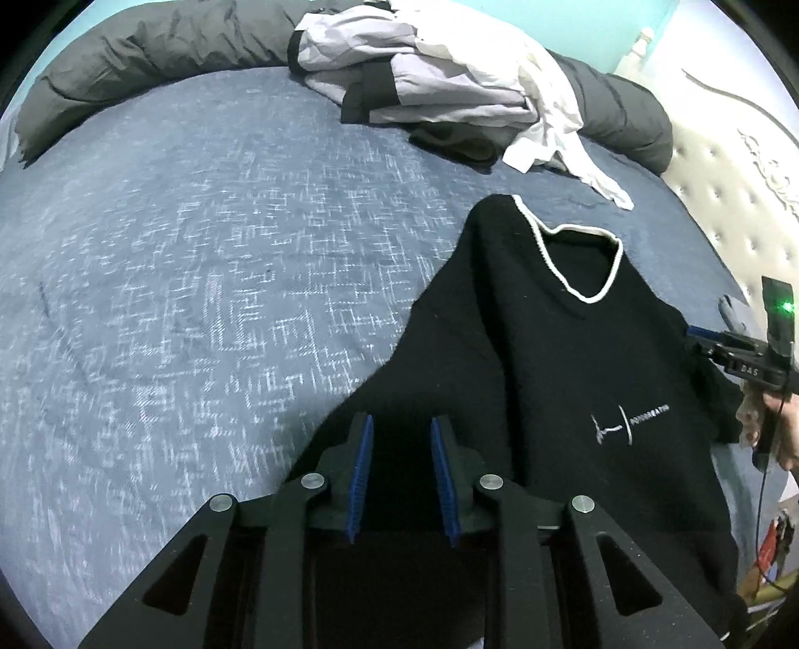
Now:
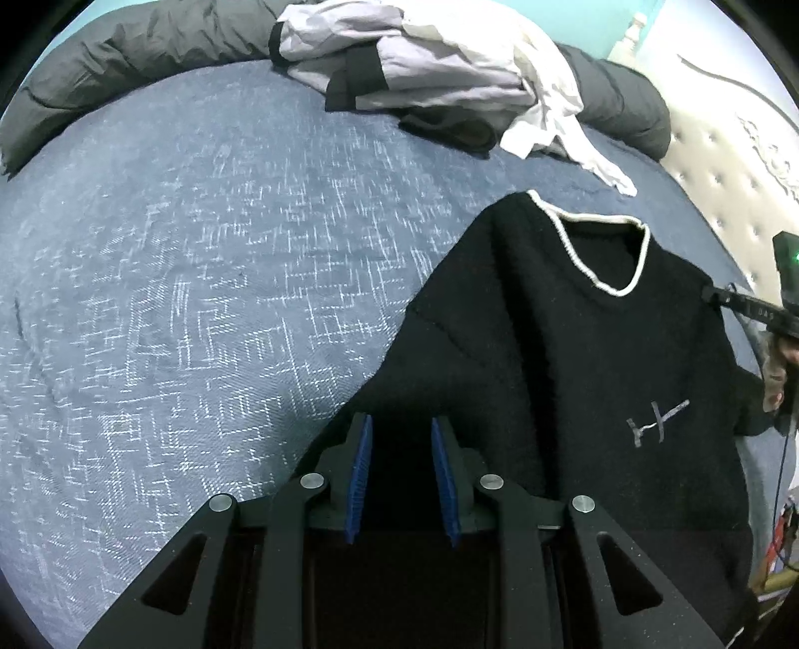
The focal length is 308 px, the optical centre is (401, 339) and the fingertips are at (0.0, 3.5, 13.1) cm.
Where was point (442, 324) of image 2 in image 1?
[442, 321]
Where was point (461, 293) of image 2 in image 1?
[457, 295]
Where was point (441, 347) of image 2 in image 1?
[439, 340]
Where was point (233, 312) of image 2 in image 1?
[262, 302]
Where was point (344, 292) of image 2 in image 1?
[358, 290]
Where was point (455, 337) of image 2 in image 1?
[452, 331]
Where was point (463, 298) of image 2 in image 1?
[460, 299]
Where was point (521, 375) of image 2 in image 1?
[502, 376]
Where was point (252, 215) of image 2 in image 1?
[278, 219]
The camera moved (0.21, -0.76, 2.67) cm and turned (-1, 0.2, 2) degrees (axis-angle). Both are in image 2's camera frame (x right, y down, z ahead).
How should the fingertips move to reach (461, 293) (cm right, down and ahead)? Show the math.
Match in image 1: (457, 295)
Lens distortion: small
Without the rotation = (457, 295) rotated by (1, -0.2, -2) degrees = (454, 288)
Parallax in x = 454 − 461 = -7 px, too small to triangulate
Depth ≈ 16.5 cm
Right of the camera = (x − centre x) × depth / focal length = (461 − 401) × 16.5 / 308 = 3.2 cm
Down from the camera = (y − centre y) × depth / focal length = (293 − 339) × 16.5 / 308 = -2.5 cm
From the fingertips = (right, down, depth) − fingertips = (3.2, -2.5, 16.5) − (0.0, 3.5, 13.1) = (3.2, -6.0, 3.4) cm
Between the fingers? no
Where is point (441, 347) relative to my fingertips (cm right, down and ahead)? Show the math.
Match in image 1: (439, 340)
Lens distortion: small
Without the rotation = (439, 340) rotated by (1, -0.2, -2) degrees = (438, 333)
Parallax in y = 333 − 347 = -14 px
Pixels from centre = 333 − 339 = -6 px
Depth = (focal length × move down − pixels from centre × move ahead) / parallax = (308 × (-0.76) − (-6) × 2.67) / (-14) = (-234.08 − (-16.02)) / (-14) = -218.06 / (-14) = 15.6 cm
Right of the camera = (x − centre x) × depth / focal length = (441 − 401) × 15.6 / 308 = 2.0 cm
Down from the camera = (y − centre y) × depth / focal length = (347 − 339) × 15.6 / 308 = 0.4 cm
From the fingertips = (right, down, depth) − fingertips = (2.0, 0.4, 15.6) − (0.0, 3.5, 13.1) = (2.0, -3.1, 2.5) cm
Between the fingers? no
